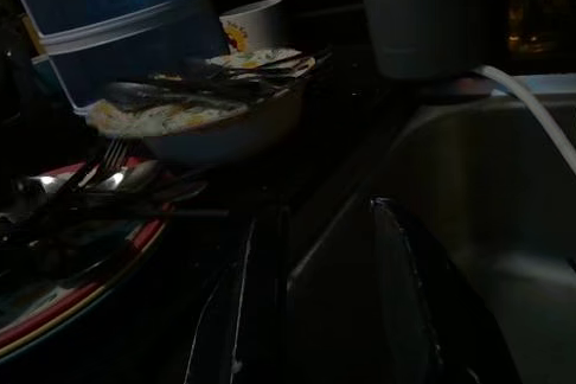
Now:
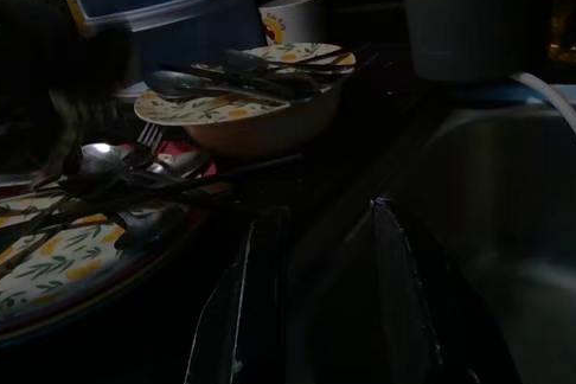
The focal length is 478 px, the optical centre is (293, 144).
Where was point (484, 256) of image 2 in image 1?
[460, 253]
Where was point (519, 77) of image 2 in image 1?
[482, 71]
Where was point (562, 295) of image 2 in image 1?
[539, 287]
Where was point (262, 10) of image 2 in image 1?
[223, 18]
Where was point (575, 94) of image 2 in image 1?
[537, 84]
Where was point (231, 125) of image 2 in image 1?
[188, 133]
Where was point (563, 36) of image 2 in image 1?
[521, 27]
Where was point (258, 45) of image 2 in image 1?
[221, 54]
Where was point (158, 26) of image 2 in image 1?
[115, 40]
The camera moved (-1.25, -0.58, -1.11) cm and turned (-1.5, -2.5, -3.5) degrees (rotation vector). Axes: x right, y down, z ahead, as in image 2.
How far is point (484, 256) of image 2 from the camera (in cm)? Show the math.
Same point in image 1: (460, 253)
Lens distortion: small
With the camera's turn undone = (460, 253) rotated by (1.5, 2.5, 3.5) degrees = (476, 252)
Shift in x = 476 − 484 = -8 px, too small to triangulate
Depth ≈ 47.7 cm
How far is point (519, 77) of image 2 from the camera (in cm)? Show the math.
Same point in image 1: (482, 71)
Lens distortion: small
With the camera's turn undone = (482, 71) rotated by (1.5, 2.5, 3.5) degrees = (512, 69)
Shift in y = 69 − 77 = -8 px, too small to triangulate
Depth ≈ 44.2 cm
